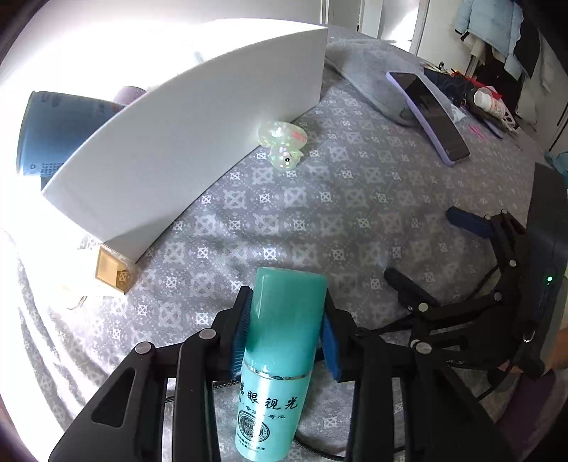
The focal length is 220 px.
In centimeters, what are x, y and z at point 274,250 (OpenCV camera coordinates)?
(-0.4, 0.9, 16.3)

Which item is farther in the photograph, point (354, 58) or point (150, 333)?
point (354, 58)

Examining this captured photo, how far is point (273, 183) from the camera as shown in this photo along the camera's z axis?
0.195 m

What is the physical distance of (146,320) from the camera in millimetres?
153

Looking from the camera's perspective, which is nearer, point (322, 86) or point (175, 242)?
point (175, 242)

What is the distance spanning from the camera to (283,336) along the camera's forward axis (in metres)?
0.090

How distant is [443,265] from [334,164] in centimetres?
14.6

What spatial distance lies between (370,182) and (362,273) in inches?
3.68

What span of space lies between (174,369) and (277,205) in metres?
0.147

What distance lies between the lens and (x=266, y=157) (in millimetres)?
211

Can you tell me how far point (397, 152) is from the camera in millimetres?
215

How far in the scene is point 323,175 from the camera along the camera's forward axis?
20.0 cm

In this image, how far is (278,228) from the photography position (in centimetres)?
17.1

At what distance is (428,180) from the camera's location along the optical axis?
198 mm

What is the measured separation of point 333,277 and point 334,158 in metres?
0.126

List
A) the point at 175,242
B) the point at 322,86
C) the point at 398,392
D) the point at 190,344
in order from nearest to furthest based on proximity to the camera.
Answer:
the point at 190,344
the point at 398,392
the point at 175,242
the point at 322,86

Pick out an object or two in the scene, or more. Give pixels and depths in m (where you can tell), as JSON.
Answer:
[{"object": "white box", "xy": [198, 131]}, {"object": "teal bottle", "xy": [280, 341], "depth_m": 0.089}, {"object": "small tan box", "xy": [108, 266]}, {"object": "clear speckled squishy toy", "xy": [284, 142]}, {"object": "blue bin", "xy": [60, 131]}]

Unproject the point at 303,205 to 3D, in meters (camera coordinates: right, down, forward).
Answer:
(0.020, -0.027, 0.182)
